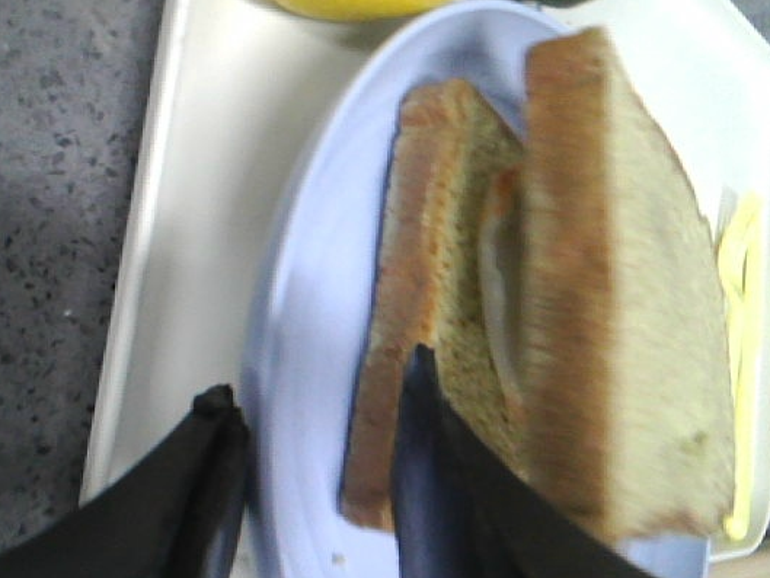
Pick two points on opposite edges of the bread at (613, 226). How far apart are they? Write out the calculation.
True span: about 10.9 cm
Edges: (600, 31), (636, 534)
Span in pixels = sqrt((636 - 600)^2 + (534 - 31)^2) = 504 px
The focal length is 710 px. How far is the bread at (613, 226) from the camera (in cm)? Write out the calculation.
Depth = focal length * true span / span in pixels = 710 * 10.9 / 504 = 15.4 cm
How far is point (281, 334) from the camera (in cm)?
16.4
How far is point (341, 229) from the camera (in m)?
0.18
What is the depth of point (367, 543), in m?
0.18
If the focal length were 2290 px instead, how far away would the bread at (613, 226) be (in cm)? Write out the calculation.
Depth = focal length * true span / span in pixels = 2290 * 10.9 / 504 = 49.5 cm
